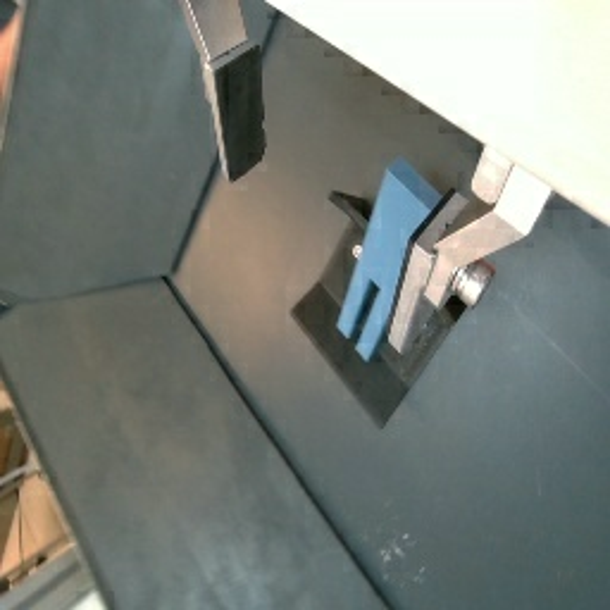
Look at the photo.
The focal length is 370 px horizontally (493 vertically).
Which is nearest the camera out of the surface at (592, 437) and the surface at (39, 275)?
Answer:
The surface at (592, 437)
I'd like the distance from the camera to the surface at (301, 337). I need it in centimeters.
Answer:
40.7 centimeters
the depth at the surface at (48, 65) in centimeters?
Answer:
37.7 centimeters
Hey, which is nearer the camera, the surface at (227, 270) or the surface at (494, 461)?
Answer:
The surface at (494, 461)
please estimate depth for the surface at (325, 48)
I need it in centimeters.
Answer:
36.3 centimeters
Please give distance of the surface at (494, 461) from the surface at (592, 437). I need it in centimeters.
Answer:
7.2 centimeters
